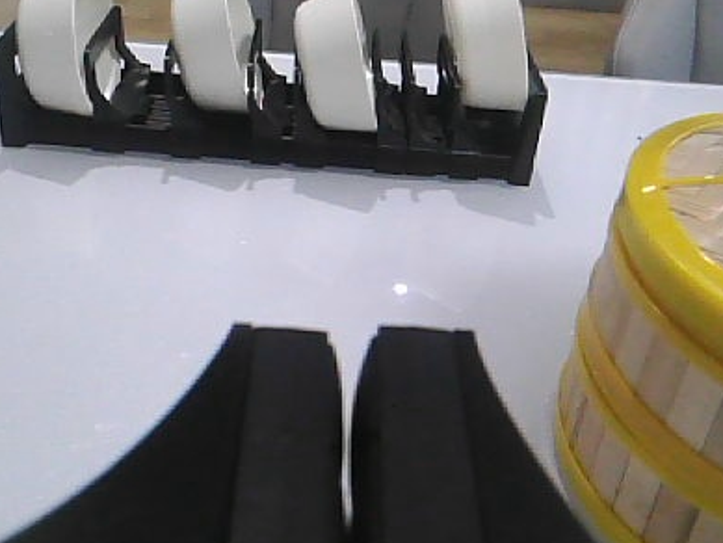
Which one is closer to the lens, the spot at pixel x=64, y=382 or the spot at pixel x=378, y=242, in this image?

spot at pixel x=64, y=382

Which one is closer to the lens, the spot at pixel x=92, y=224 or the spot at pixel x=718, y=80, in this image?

spot at pixel x=92, y=224

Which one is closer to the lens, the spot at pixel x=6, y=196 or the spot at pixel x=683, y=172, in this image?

spot at pixel x=683, y=172

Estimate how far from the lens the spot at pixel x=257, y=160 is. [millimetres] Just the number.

689

